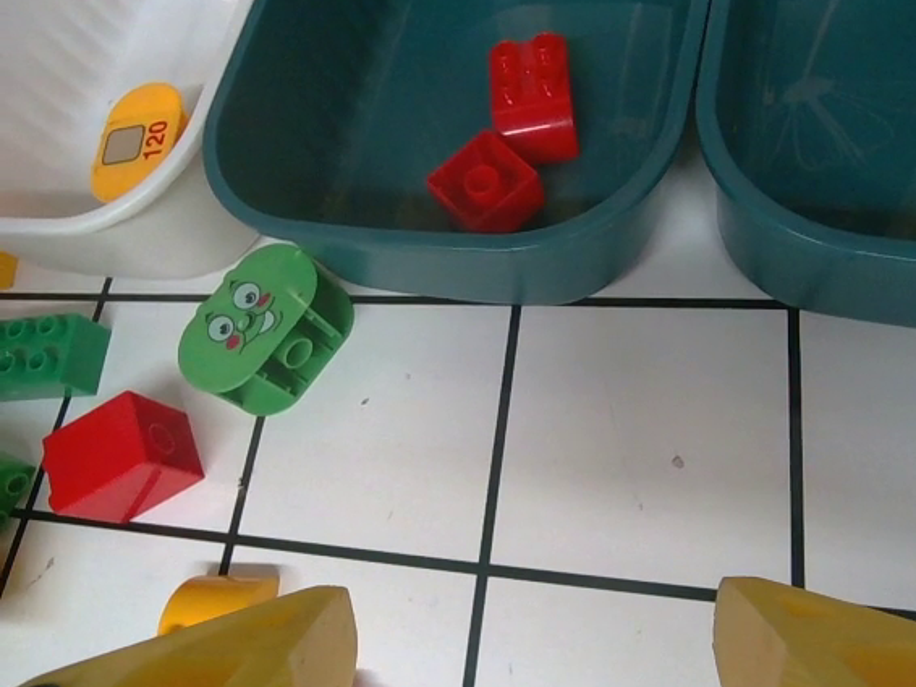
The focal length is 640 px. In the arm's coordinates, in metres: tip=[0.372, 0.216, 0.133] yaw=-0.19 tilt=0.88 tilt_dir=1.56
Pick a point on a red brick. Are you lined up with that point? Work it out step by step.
Red brick: pixel (122, 456)
Going straight down, the gripper lands at: (612, 635)
Error right in the picture ≈ -0.165 m
Error up in the picture ≈ 0.061 m
Picture right, in the arm's axes = (cos(yaw), sin(yaw)) = (cos(-0.19), sin(-0.19)) = (0.982, -0.189)
Picture up, in the arm's axes = (-sin(yaw), cos(yaw)) = (0.189, 0.982)
Move = error right · picture right + error up · picture up = -0.165 · (0.982, -0.189) + 0.061 · (0.189, 0.982) = (-0.151, 0.091) m
Goal = tip + move = (0.372, 0.216) + (-0.151, 0.091) = (0.221, 0.307) m
Length of the move = √((-0.151)² + 0.091²) = 0.176 m
Lined up (within 0.02 m)? 0.176 ≥ 0.02, so no
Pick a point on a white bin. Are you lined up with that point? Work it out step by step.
White bin: pixel (97, 229)
Going straight down, the gripper lands at: (612, 635)
Error right in the picture ≈ -0.164 m
Error up in the picture ≈ 0.133 m
Picture right, in the arm's axes = (cos(yaw), sin(yaw)) = (cos(-0.19), sin(-0.19)) = (0.982, -0.189)
Picture up, in the arm's axes = (-sin(yaw), cos(yaw)) = (0.189, 0.982)
Move = error right · picture right + error up · picture up = -0.164 · (0.982, -0.189) + 0.133 · (0.189, 0.982) = (-0.136, 0.162) m
Goal = tip + move = (0.372, 0.216) + (-0.136, 0.162) = (0.236, 0.378) m
Length of the move = √((-0.136)² + 0.162²) = 0.212 m
Lined up (within 0.02 m)? 0.212 ≥ 0.02, so no
